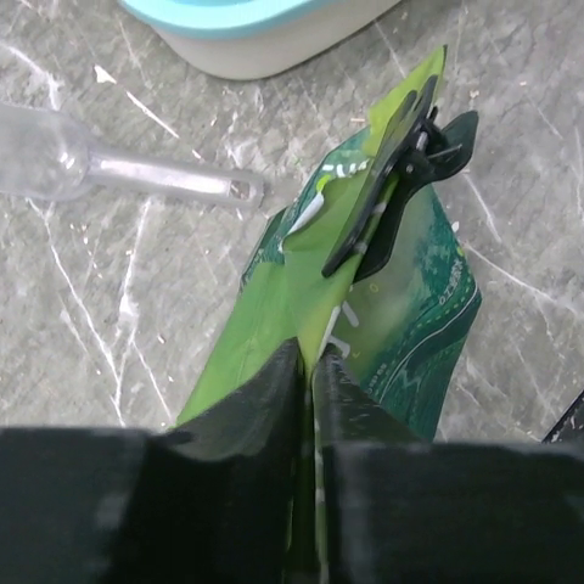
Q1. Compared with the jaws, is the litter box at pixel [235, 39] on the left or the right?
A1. Left

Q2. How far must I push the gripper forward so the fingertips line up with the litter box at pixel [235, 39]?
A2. About 22.7 centimetres

